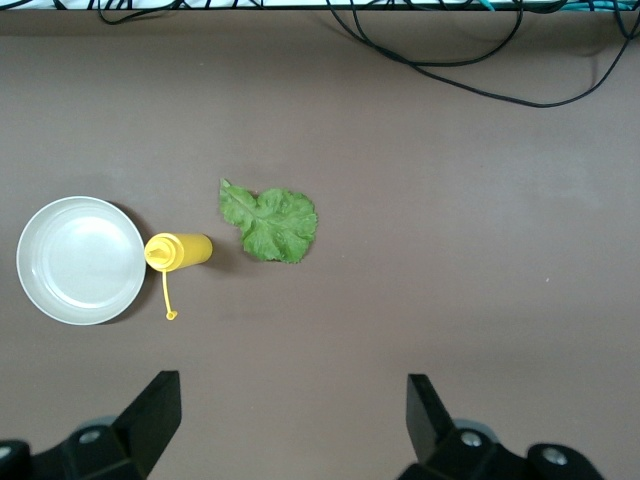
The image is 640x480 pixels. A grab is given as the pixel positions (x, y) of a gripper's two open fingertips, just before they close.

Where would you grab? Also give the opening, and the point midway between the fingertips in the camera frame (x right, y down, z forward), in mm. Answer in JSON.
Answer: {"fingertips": [[154, 281], [184, 219]], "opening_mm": 87, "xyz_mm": [-192, 11, 484]}

